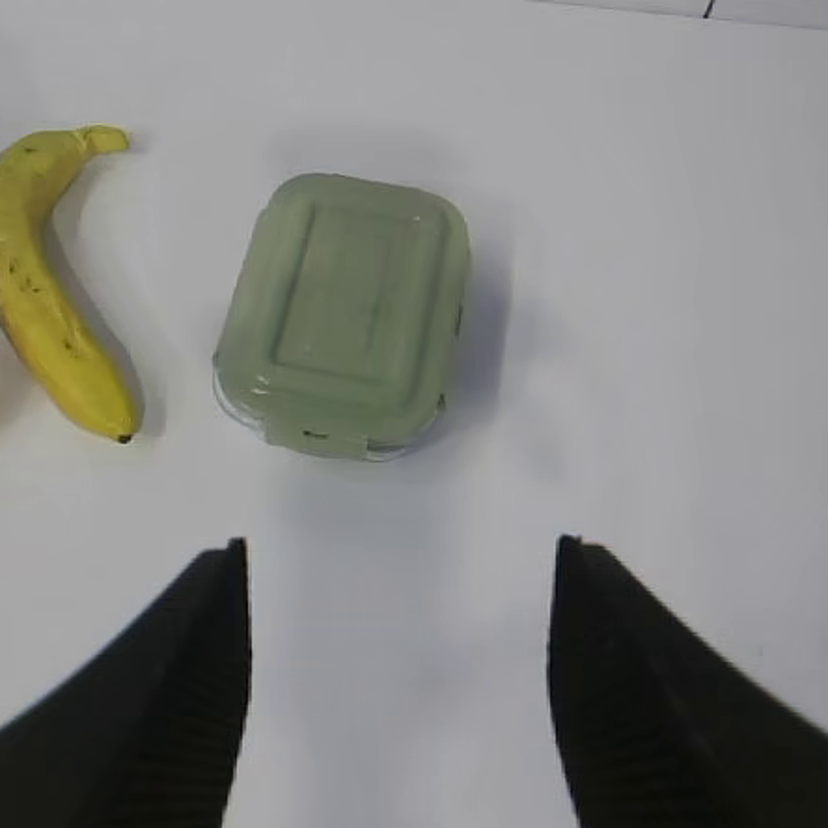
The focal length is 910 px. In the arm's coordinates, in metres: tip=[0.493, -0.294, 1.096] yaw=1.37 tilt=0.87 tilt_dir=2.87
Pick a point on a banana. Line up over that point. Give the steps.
Banana: at (49, 275)
Spot straight below the gripper: (334, 771)
Gap right in the image ≈ -0.141 m
Gap up in the image ≈ 0.224 m
Image right, in the arm's axes = (cos(yaw), sin(yaw)) = (cos(1.37), sin(1.37)) = (0.199, 0.980)
Image up, in the arm's axes = (-sin(yaw), cos(yaw)) = (-0.980, 0.199)
Move = gap right × image right + gap up × image up = -0.141 × (0.199, 0.980) + 0.224 × (-0.980, 0.199) = (-0.248, -0.094) m
New position = tip + move = (0.493, -0.294) + (-0.248, -0.094) = (0.245, -0.388) m
Length of the move = √((-0.248)² + (-0.094)²) = 0.265 m
Lined up to begin with (within 0.02 m)? 0.265 ≥ 0.02, so no
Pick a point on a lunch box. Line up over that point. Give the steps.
Lunch box: at (344, 308)
Spot straight below the gripper: (334, 771)
Gap right in the image ≈ 0.001 m
Gap up in the image ≈ 0.193 m
Image right, in the arm's axes = (cos(yaw), sin(yaw)) = (cos(1.37), sin(1.37)) = (0.199, 0.980)
Image up, in the arm's axes = (-sin(yaw), cos(yaw)) = (-0.980, 0.199)
Move = gap right × image right + gap up × image up = 0.001 × (0.199, 0.980) + 0.193 × (-0.980, 0.199) = (-0.189, 0.039) m
New position = tip + move = (0.493, -0.294) + (-0.189, 0.039) = (0.304, -0.255) m
Length of the move = √((-0.189)² + 0.039²) = 0.193 m
Lined up to begin with (within 0.02 m)? 0.193 ≥ 0.02, so no
